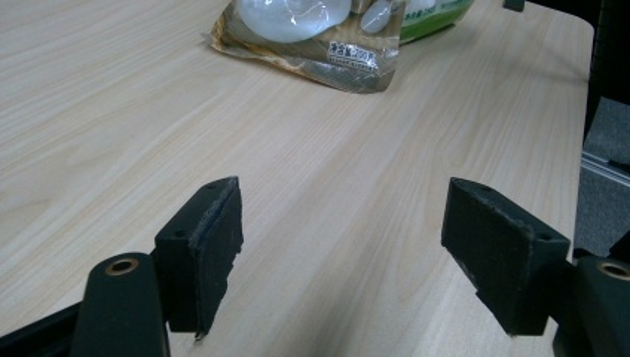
Checking: how far is point (256, 219) from my camera right now? Reply in plain English.
That's 16.4 centimetres.
Checking: how far is point (547, 198) from my camera right now? Reply in plain English.
That's 18.8 centimetres.
Checking: how far is point (80, 180) from my camera right now? Reply in plain English.
That's 16.9 centimetres.
Checking: how far is point (501, 341) from my camera right now? Reply in plain English.
That's 13.7 centimetres.
Checking: how far is point (86, 195) from my camera right now? Reply in plain English.
That's 16.4 centimetres.
Checking: how far is point (43, 262) from my camera right now? Reply in plain English.
That's 14.2 centimetres.
Given 60 centimetres, is point (572, 26) nearer the camera than that? Yes or no?
yes
